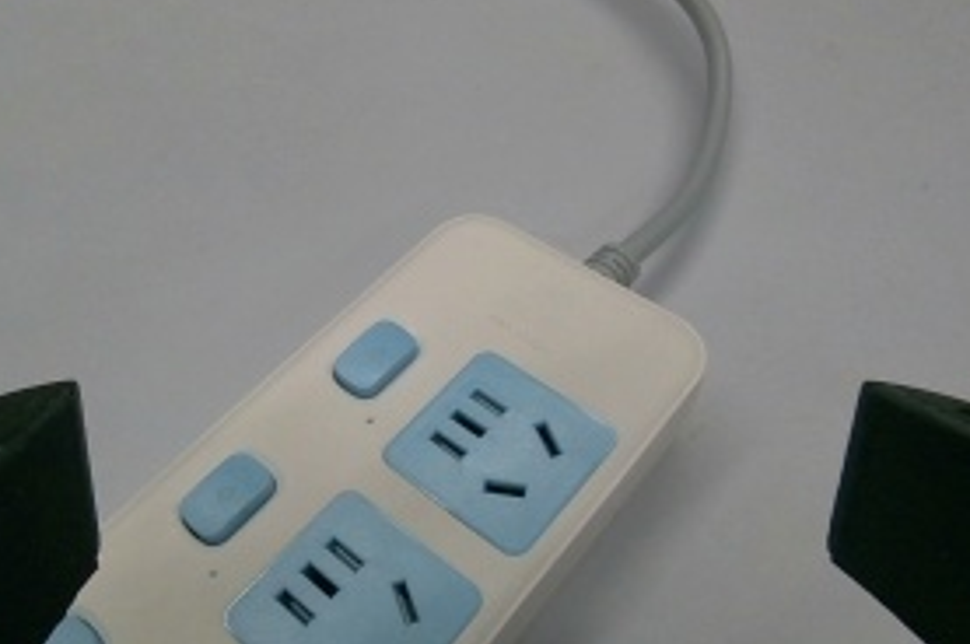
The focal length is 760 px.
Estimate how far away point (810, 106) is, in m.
0.234
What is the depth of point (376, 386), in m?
0.155
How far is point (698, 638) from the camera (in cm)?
15.4
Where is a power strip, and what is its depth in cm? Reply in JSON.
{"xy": [337, 561], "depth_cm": 13.7}
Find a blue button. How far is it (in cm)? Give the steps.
Location: (376, 355)
Opposite edges: (347, 387), (404, 330)
Span in the image = sqrt((404 - 347)**2 + (387 - 330)**2) = 81 px
Real span ~ 1.7 cm
Distance from the camera = focal length * real span / span in the image = 760 * 1.7 / 81 = 16.0 cm
